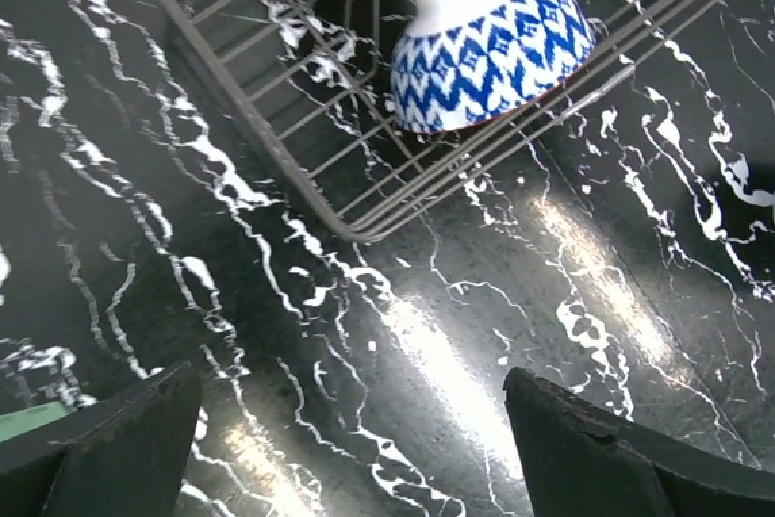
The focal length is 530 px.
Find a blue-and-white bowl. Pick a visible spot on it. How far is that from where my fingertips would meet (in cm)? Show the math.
Where the fingertips would meet: at (354, 378), depth ≈ 14.9 cm
Blue-and-white bowl: at (487, 46), depth ≈ 25.4 cm
Forward = object depth - fingertip depth = 25.4 - 14.9 = 10.5 cm
Right of the fingertips ≈ 6.3 cm
Down from the fingertips ≈ -14.7 cm
Distance = sqrt(forward^2 + right^2 + down^2) = sqrt(10.5^2 + 6.3^2 + (-14.7)^2) = 19.1 cm
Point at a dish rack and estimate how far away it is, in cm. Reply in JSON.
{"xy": [315, 111], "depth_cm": 35.2}
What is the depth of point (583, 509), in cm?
10.2
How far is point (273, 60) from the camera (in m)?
0.35
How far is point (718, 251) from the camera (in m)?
0.38
